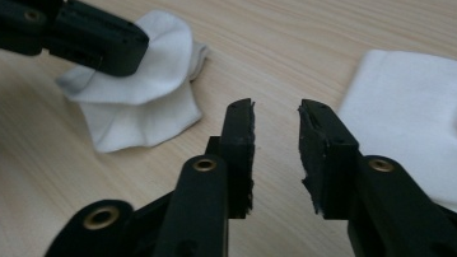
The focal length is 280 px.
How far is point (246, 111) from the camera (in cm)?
9.1
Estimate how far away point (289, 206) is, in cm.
13.6
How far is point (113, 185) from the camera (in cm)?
15.0
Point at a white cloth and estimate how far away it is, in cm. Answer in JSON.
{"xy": [140, 108], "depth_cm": 15.8}
